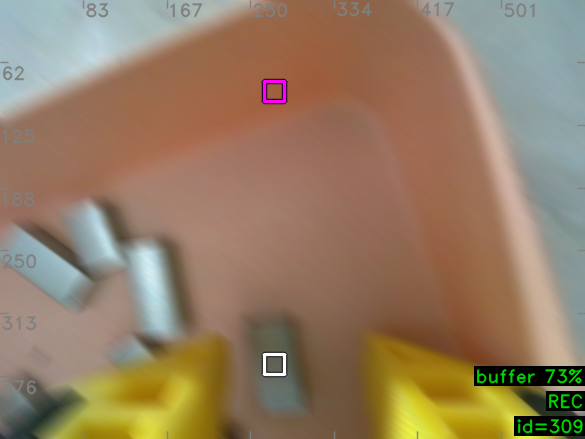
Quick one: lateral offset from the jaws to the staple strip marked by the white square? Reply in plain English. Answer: Measured sideways from the fingers, the position of the staple strip marked by the white square is 5 mm to the left.
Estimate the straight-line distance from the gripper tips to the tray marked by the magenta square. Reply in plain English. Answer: The tray marked by the magenta square lies roughly 66 mm from the fingertips.
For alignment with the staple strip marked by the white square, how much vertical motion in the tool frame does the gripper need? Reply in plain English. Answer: For the arm to point straight at the staple strip marked by the white square, its up/down shift in the gripper's own frame is 7 mm down.
